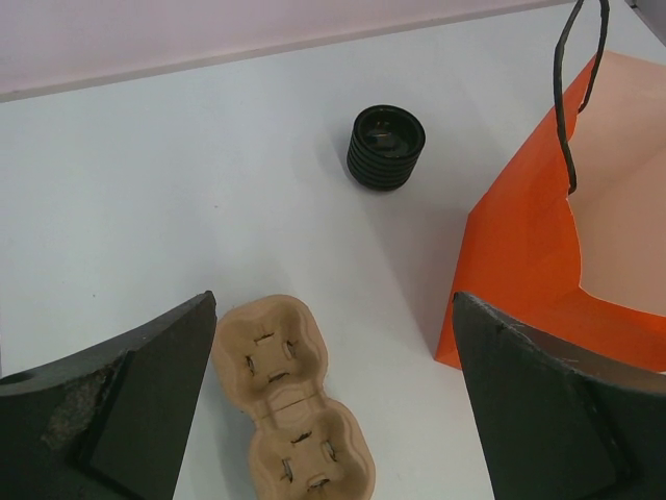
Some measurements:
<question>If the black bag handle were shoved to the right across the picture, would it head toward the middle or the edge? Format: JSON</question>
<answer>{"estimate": "the edge"}</answer>
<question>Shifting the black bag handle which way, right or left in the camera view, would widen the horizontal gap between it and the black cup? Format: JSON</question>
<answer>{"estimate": "right"}</answer>
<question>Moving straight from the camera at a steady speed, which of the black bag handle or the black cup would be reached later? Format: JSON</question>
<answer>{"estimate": "the black cup"}</answer>
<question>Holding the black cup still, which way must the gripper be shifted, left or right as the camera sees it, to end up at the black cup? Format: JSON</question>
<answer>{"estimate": "right"}</answer>
